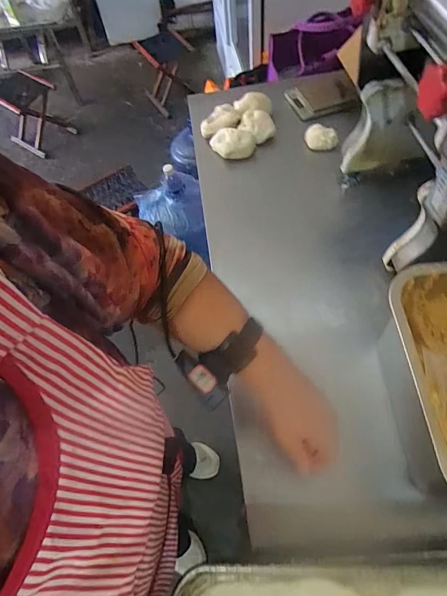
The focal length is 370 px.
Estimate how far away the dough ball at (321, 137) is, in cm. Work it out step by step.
Endpoints: (304, 137), (338, 137)
Real span ≈ 7.1 cm
Span in pixels = 338 - 304 = 34 px
Distance = focal length * real span / span in pixels = 370 * 7.1 / 34 = 77.3 cm
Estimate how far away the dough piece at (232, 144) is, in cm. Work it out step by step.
Endpoints: (209, 144), (256, 144)
Real span ≈ 9.8 cm
Span in pixels = 256 - 209 = 47 px
Distance = focal length * real span / span in pixels = 370 * 9.8 / 47 = 77.1 cm
